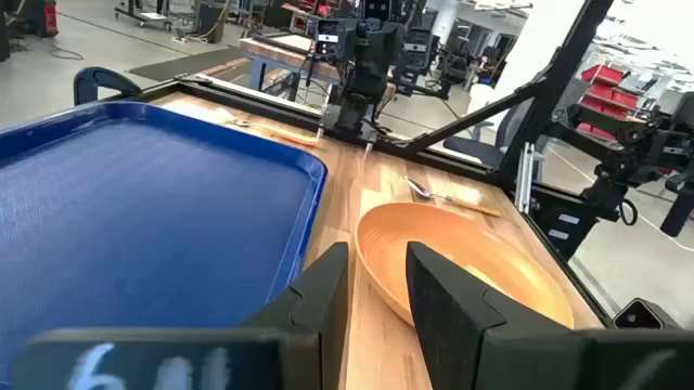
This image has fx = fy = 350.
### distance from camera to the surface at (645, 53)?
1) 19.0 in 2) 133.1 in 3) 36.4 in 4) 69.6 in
2)

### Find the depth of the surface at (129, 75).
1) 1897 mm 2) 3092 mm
2)

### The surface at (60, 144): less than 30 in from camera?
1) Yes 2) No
1)

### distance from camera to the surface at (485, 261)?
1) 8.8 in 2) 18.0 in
2)

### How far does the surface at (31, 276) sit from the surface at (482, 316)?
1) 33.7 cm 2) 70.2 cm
1)

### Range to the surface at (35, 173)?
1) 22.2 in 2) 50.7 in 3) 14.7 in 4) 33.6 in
3)

